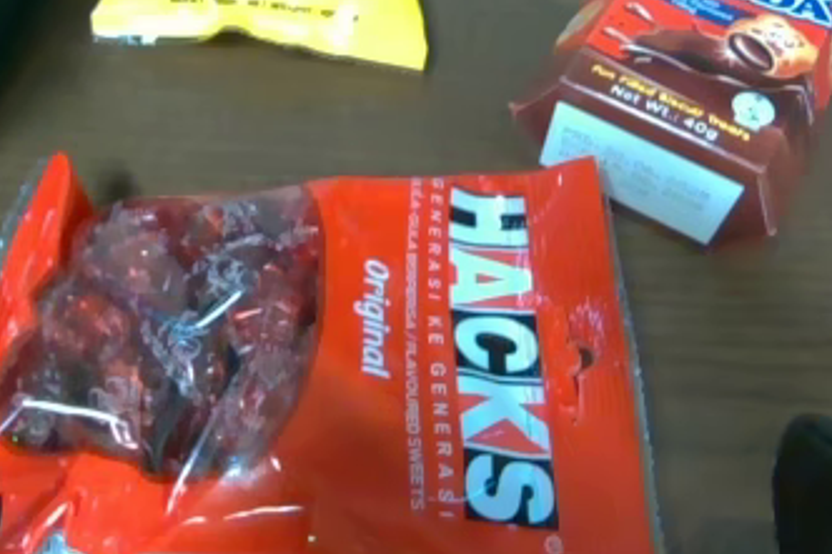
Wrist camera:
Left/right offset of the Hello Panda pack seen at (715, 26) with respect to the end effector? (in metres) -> 0.099 meters right.
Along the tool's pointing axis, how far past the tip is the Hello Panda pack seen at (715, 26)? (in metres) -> About 0.162 meters.
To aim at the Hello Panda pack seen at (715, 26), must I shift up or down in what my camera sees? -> Up.
